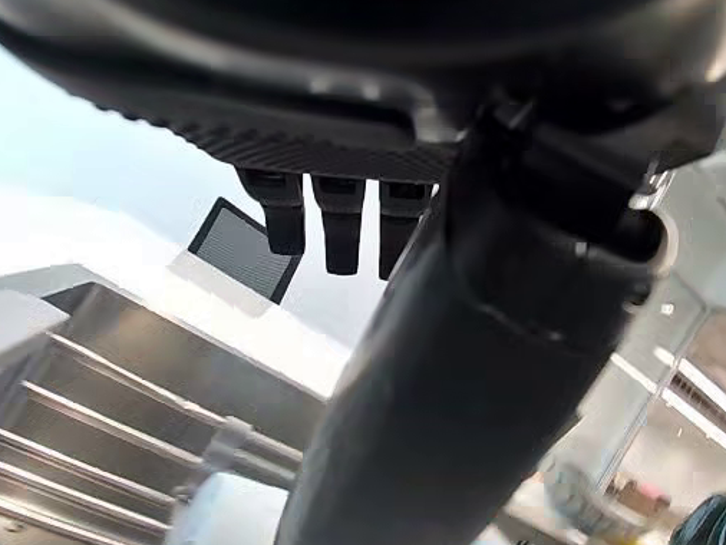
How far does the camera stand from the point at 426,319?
5.7 centimetres

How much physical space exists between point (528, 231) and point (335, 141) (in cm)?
3.0

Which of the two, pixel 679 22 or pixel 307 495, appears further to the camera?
pixel 307 495

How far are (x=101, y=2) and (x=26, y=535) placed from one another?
0.235 metres

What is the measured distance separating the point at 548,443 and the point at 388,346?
0.028 metres

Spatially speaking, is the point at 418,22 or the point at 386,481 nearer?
the point at 418,22

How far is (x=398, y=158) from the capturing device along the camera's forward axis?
7.6 centimetres

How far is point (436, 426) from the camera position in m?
0.060

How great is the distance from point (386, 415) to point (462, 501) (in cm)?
1.9

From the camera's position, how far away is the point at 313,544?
3.18 inches

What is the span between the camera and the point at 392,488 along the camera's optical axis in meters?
0.067

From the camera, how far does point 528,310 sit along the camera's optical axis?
52 mm

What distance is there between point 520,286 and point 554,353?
0.011m

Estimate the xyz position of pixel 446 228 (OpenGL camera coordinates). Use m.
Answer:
(0.011, 0.006, -0.056)

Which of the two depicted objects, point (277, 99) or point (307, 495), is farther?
point (307, 495)

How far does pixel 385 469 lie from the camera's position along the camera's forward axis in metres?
0.066

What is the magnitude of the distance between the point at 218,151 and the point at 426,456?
0.061 meters

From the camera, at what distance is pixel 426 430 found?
61mm

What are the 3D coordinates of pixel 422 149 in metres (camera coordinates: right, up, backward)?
(0.009, 0.019, -0.068)

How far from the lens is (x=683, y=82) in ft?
0.152

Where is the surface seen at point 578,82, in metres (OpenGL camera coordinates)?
(0.024, 0.022, -0.047)
